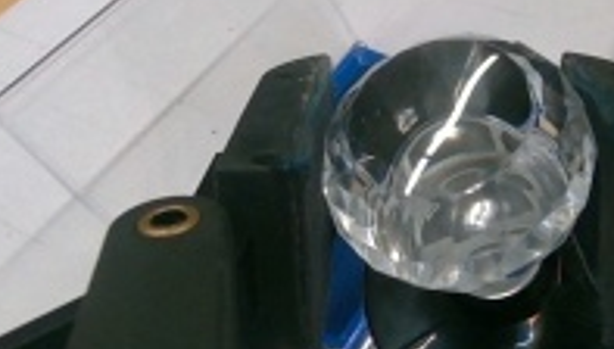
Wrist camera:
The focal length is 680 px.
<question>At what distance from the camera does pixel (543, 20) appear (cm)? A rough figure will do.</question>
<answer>32 cm</answer>
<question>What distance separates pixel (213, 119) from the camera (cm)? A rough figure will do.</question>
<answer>33 cm</answer>
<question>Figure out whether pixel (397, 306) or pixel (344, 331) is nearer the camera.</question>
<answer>Pixel (397, 306)</answer>
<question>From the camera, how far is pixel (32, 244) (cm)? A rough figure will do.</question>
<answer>31 cm</answer>
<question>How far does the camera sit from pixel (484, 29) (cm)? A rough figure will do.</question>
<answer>33 cm</answer>
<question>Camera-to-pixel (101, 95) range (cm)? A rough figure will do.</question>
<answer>25 cm</answer>
